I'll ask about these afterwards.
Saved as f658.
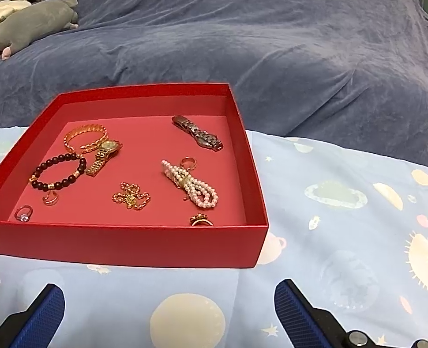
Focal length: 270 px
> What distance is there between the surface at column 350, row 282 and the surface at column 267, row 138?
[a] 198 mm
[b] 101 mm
[a]
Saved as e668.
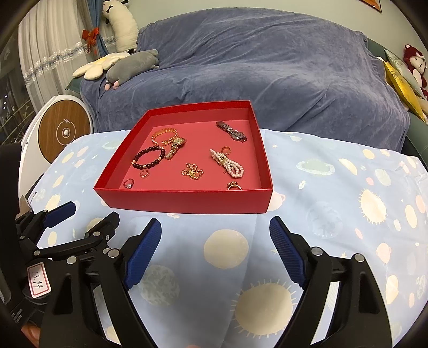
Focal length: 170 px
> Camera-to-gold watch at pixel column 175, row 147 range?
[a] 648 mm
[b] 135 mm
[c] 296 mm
[c]
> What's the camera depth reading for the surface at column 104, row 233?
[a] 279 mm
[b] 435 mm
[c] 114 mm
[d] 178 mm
[c]
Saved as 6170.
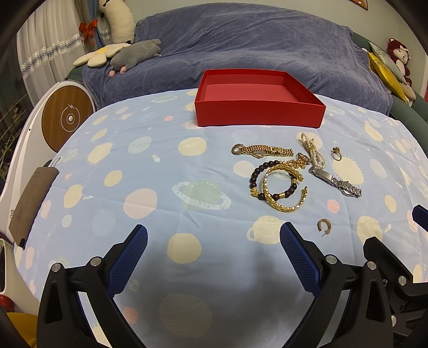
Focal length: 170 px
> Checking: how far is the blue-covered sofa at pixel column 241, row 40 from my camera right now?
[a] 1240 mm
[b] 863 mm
[b]
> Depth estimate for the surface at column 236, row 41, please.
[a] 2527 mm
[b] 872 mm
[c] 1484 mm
[b]
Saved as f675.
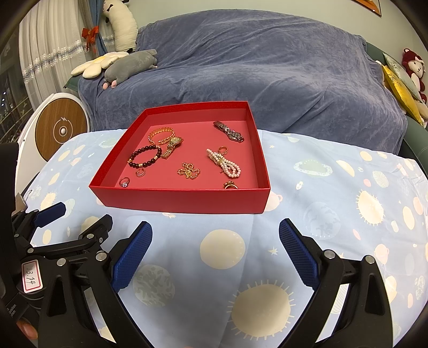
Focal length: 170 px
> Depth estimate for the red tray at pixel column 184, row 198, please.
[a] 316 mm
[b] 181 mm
[b]
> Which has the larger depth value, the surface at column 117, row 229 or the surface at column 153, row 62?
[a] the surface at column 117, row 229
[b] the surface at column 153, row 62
[b]
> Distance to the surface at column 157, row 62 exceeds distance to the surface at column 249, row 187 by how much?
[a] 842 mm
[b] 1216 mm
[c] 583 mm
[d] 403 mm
[a]
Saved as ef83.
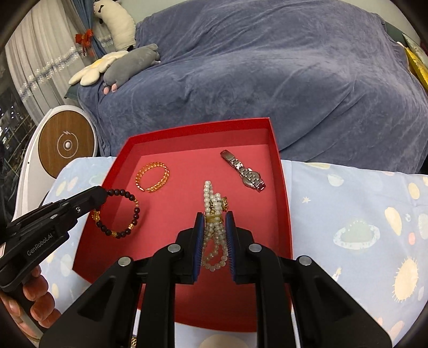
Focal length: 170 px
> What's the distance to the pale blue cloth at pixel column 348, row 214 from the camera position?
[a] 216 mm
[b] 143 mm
[b]
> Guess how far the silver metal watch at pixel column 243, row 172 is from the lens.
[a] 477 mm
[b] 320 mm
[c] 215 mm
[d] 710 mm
[c]
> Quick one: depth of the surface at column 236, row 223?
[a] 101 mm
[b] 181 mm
[b]
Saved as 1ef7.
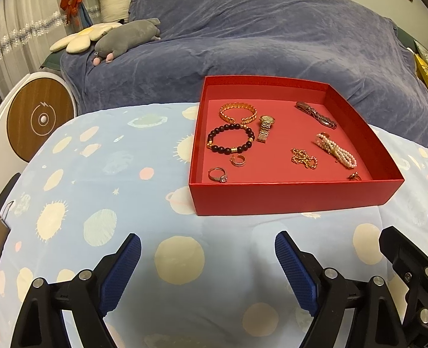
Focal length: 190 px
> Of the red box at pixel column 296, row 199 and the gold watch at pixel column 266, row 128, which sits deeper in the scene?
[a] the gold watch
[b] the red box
[a]
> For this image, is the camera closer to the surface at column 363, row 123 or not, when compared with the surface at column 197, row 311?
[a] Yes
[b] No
[b]
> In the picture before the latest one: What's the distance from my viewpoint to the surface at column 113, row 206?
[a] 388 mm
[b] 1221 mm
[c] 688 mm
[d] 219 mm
[d]
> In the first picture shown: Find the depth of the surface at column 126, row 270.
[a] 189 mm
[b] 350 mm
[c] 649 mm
[a]
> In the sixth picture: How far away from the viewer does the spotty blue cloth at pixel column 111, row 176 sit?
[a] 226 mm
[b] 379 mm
[a]
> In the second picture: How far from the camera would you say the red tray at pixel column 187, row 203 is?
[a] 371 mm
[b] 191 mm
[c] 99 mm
[b]
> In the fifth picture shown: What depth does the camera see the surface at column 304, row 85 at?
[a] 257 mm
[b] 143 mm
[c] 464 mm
[c]
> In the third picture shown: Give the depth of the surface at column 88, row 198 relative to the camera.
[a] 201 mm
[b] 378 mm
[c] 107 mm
[a]
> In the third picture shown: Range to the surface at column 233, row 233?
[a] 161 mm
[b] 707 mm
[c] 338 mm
[a]
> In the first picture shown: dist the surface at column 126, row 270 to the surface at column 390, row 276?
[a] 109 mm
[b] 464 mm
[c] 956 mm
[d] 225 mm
[d]
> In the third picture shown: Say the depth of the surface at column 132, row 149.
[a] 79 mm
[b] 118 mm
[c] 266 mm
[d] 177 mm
[c]
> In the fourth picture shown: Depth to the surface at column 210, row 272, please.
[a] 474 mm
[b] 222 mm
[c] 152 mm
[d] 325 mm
[c]
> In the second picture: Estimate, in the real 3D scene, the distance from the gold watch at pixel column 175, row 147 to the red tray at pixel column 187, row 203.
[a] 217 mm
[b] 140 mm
[b]
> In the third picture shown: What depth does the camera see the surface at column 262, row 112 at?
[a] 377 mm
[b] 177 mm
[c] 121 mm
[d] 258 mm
[d]
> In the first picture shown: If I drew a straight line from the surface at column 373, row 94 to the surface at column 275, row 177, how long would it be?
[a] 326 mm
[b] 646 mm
[b]
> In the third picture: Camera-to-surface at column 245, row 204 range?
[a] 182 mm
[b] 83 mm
[a]
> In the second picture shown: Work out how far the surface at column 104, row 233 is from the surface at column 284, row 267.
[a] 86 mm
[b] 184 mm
[b]
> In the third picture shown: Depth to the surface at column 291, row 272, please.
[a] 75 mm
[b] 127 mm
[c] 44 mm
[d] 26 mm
[b]
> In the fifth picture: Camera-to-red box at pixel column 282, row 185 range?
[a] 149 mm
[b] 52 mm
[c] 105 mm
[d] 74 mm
[a]
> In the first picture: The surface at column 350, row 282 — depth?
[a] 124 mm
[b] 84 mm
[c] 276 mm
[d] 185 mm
[d]
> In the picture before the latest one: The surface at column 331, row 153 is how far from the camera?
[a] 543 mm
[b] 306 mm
[a]
